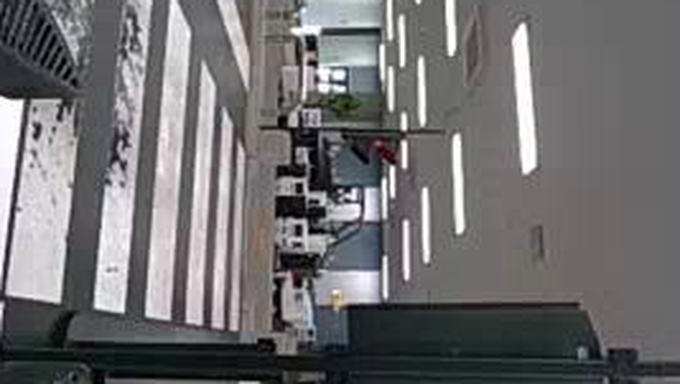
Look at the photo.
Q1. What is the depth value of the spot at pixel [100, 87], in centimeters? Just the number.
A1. 256.8

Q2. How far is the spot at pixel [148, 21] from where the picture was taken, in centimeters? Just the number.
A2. 328.8

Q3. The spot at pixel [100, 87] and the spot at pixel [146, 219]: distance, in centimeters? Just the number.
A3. 93.7

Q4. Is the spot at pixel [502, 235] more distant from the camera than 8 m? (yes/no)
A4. No

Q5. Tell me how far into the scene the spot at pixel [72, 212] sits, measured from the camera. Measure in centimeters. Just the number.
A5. 227.0

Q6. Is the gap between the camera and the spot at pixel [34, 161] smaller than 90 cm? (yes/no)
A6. No

